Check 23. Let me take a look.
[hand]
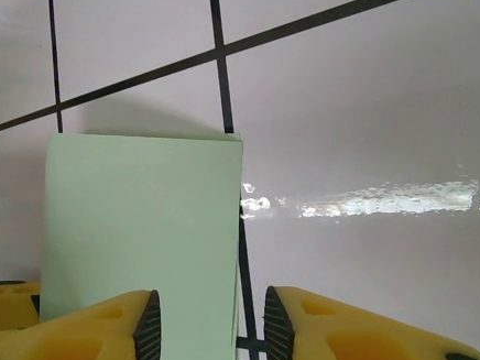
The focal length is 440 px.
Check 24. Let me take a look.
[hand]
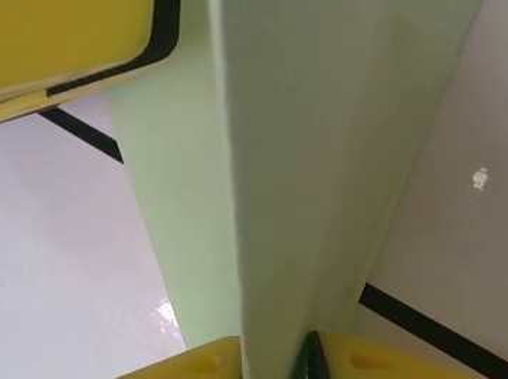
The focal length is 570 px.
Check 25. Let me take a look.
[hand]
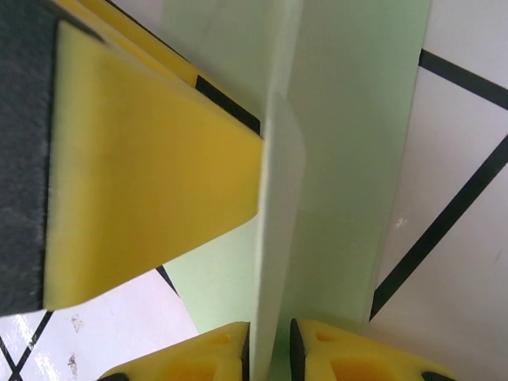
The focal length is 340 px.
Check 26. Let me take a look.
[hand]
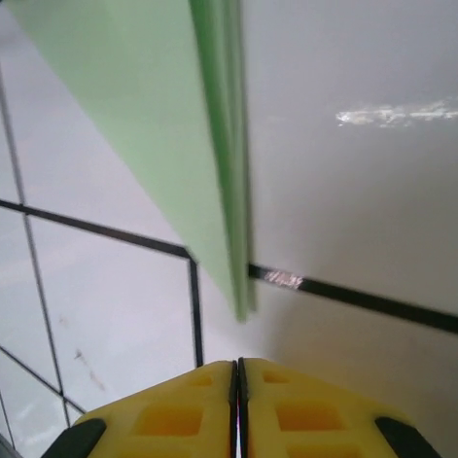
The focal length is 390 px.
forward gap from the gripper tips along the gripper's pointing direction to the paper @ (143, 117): 0.04 m
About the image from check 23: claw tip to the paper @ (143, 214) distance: 0.07 m
